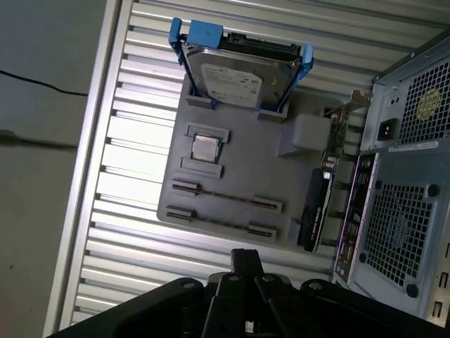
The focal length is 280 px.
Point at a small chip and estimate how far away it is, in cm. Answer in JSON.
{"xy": [205, 146], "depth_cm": 36.2}
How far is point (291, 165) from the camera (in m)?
0.368
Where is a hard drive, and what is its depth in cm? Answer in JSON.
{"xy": [235, 70], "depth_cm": 25.1}
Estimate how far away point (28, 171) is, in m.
1.188
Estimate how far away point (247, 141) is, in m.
0.369
